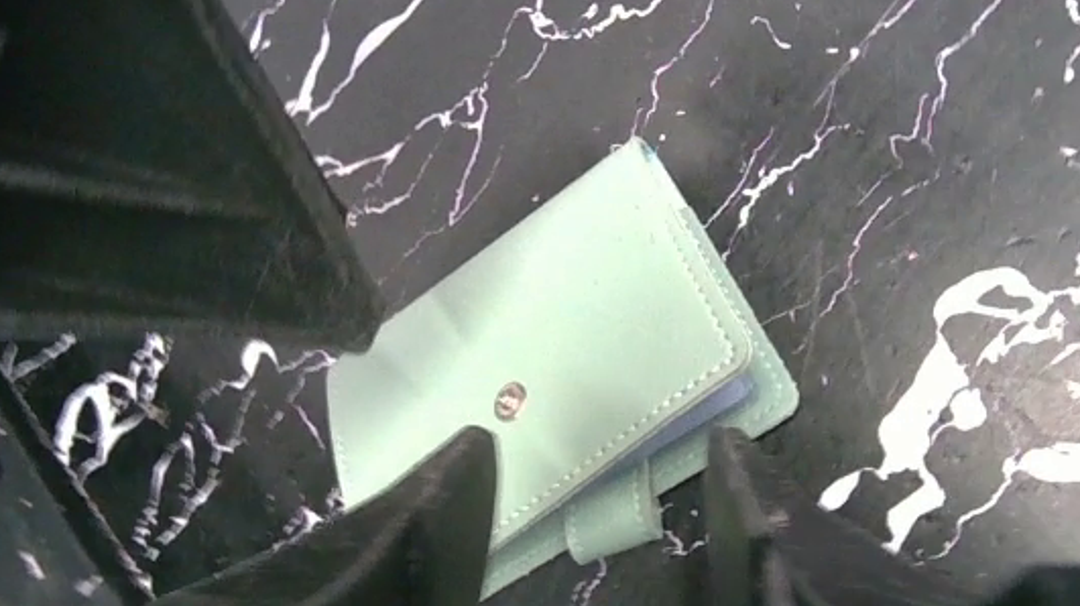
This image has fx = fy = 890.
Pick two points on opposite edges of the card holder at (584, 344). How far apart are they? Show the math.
Actual size ≈ 8.0 cm
Opposite edges: (456, 272), (657, 538)
Apparent size = √((657 - 456)² + (538 - 272)²) = 333 px
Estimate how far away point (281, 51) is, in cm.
28.3
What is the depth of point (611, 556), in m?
0.208
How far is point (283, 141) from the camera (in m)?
0.144
